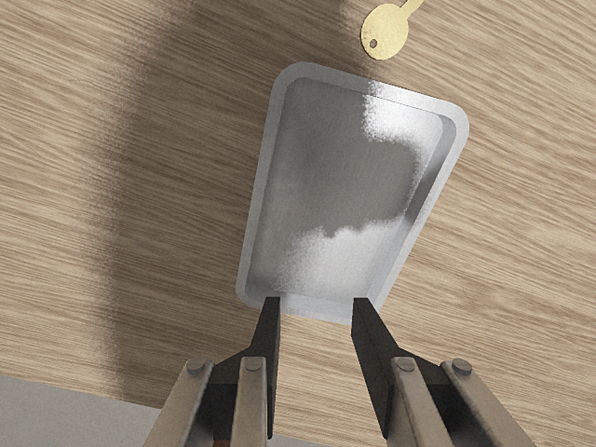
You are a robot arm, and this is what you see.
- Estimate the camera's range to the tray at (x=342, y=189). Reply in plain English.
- About 17.7cm.
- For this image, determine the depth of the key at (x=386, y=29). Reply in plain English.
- About 13.7cm.
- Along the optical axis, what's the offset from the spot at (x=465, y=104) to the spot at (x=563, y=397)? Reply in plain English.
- About 12.4cm further away.
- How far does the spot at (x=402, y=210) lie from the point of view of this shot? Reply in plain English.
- 18.3cm.
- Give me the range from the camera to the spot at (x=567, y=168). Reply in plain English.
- The camera is 17.3cm from the spot at (x=567, y=168).
